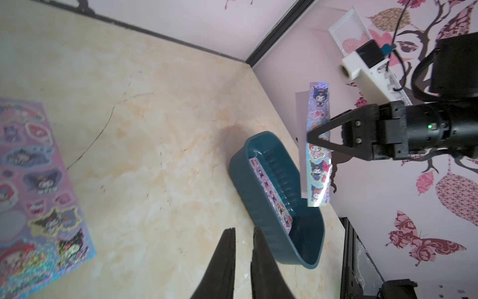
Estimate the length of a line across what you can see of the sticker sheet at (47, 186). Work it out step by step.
True size ≈ 14.7 cm
Endpoints: (47, 120), (47, 283)
Size in the image = 283 - 120 = 163 px
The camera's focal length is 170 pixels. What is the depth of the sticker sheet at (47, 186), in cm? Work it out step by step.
Distance from the camera = focal length · true size / size in the image = 170 · 14.7 / 163 = 15.3 cm
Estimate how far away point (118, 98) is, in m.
0.25
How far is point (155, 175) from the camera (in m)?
0.24
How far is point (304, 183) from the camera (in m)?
0.25
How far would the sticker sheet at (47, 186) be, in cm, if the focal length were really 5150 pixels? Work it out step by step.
Distance from the camera = focal length · true size / size in the image = 5150 · 14.7 / 163 = 464.4 cm
